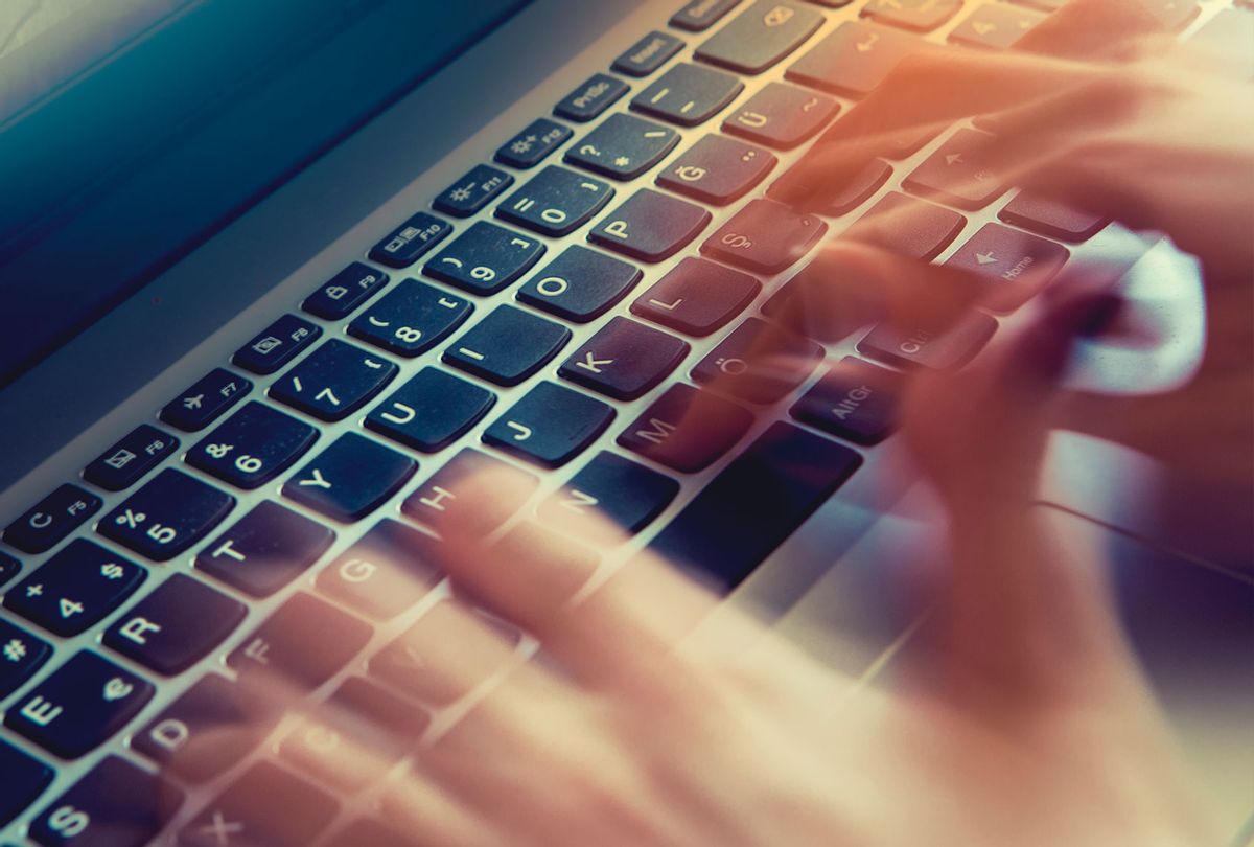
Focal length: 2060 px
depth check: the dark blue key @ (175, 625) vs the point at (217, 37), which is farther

point at (217, 37)

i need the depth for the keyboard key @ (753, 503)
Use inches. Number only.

10.4

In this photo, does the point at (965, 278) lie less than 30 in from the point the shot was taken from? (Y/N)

Y

